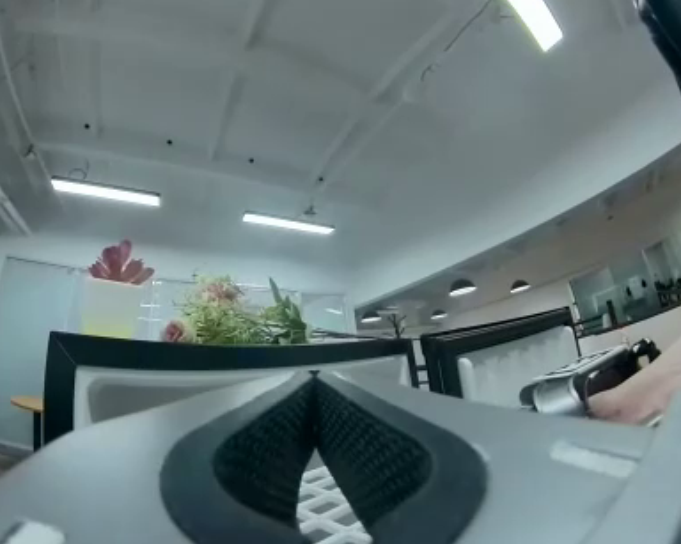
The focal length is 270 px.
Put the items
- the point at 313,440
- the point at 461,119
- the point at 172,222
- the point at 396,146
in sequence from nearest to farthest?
the point at 313,440 → the point at 461,119 → the point at 396,146 → the point at 172,222

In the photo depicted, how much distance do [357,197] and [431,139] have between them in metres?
1.598

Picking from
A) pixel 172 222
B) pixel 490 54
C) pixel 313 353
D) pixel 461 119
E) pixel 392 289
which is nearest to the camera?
pixel 313 353

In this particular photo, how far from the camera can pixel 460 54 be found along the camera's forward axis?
2.168 m

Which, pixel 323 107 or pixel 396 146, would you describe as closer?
pixel 323 107

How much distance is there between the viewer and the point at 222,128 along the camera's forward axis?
2.833 meters

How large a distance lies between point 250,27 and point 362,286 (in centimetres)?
453.2

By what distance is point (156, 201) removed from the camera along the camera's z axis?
2.501 metres

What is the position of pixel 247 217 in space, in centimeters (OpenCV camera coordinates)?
(-112.0, -65.6, 304.9)

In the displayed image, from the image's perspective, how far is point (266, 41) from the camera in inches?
77.41

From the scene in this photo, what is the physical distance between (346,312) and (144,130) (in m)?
4.611

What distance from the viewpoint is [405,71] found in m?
2.443

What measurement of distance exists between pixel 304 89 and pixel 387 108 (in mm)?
1052

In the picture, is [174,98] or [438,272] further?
[438,272]

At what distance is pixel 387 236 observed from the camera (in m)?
5.005

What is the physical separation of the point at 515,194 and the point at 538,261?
5.096 ft

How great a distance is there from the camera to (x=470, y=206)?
12.382 ft

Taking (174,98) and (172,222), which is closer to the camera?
(174,98)

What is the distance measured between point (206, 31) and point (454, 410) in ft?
10.020

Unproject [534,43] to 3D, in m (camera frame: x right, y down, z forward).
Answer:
(2.115, -2.342, 1.905)

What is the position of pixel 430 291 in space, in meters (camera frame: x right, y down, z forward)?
(1.767, 0.399, 5.197)

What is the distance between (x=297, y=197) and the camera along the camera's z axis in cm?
422.7

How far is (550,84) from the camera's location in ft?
7.561
